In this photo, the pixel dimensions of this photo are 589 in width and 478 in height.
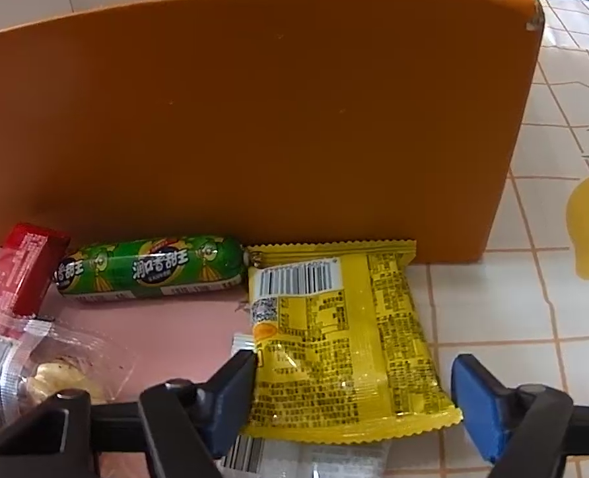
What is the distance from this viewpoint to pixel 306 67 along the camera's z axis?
141mm

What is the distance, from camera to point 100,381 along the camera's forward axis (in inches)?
6.01

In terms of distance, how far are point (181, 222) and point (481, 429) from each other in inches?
5.57

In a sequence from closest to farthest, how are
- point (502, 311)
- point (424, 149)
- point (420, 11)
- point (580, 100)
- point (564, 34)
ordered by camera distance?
point (420, 11)
point (424, 149)
point (502, 311)
point (580, 100)
point (564, 34)

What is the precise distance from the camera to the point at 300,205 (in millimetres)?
186

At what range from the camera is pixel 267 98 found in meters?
0.15

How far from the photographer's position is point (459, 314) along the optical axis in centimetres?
18.6

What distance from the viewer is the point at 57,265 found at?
19.5cm

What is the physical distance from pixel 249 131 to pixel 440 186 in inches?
2.76

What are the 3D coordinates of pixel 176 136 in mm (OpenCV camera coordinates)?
(-41, -35, 166)

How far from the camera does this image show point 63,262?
0.20m

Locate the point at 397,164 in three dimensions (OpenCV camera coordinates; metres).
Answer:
(0.035, -0.026, 0.166)

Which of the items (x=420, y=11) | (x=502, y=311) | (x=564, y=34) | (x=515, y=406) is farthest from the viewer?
(x=564, y=34)

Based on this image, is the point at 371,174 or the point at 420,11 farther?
the point at 371,174

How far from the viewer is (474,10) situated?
119mm

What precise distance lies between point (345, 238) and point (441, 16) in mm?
99

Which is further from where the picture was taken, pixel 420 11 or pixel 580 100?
pixel 580 100

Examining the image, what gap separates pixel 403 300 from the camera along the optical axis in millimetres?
171

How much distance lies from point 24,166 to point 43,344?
78 millimetres

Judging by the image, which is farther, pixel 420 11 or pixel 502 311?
pixel 502 311

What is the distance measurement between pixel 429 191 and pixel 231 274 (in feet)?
0.27

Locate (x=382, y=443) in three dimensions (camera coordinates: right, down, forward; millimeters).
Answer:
(27, 65, 147)

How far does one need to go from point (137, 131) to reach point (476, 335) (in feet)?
0.48
